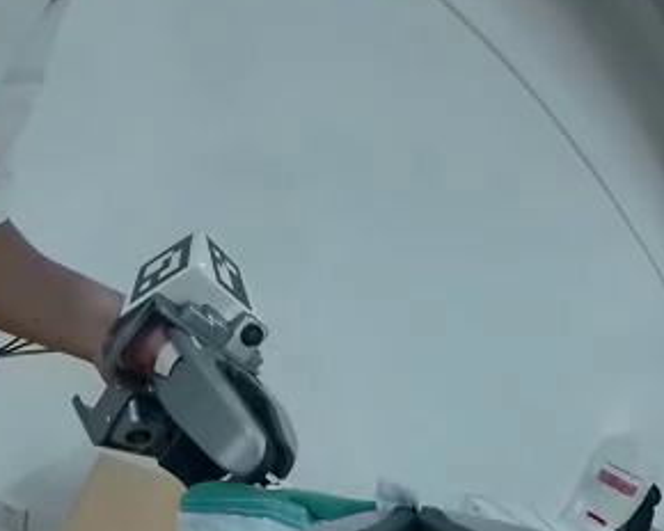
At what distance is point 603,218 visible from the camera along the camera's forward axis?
1.123 meters

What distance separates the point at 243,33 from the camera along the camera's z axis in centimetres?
78.2

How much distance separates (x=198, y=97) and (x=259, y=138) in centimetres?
16.5

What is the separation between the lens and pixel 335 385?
85.6cm

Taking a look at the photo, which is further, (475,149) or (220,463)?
(475,149)

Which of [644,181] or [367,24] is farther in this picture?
[644,181]

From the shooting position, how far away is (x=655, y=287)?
1.268m

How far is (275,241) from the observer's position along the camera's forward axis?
815 millimetres

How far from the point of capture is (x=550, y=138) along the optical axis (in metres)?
1.035

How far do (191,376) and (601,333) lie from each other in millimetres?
1546

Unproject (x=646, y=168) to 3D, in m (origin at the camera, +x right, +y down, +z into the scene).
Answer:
(1.429, -0.545, 1.220)

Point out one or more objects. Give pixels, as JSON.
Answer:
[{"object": "pouch", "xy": [250, 513]}]

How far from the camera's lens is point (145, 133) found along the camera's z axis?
736 mm

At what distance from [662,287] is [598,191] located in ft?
2.626

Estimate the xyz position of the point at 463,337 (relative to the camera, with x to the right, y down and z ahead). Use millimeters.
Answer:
(388, 209, 958)

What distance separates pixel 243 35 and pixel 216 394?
0.870m

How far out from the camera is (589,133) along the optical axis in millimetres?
1093

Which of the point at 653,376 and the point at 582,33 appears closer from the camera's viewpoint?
the point at 582,33
